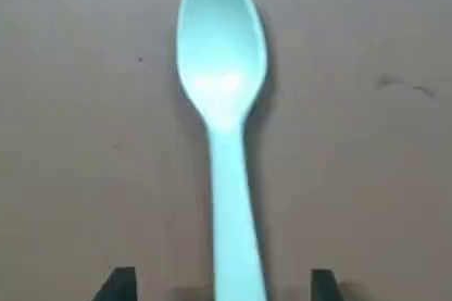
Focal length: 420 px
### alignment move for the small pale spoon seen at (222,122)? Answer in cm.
0.1 to the left, 5.9 up

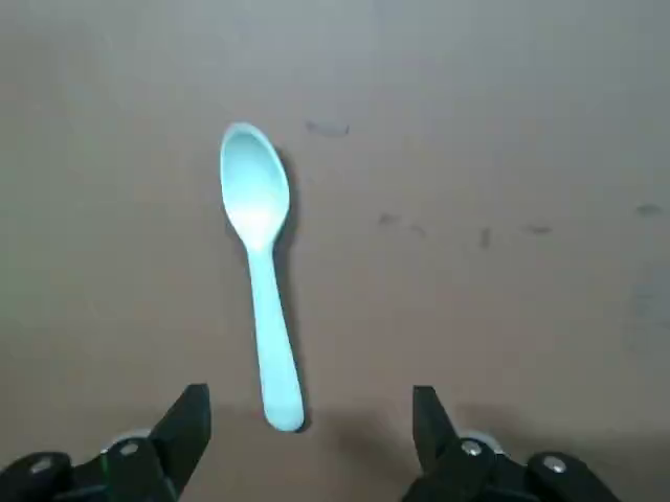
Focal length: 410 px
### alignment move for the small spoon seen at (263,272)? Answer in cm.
2.7 to the left, 4.0 up

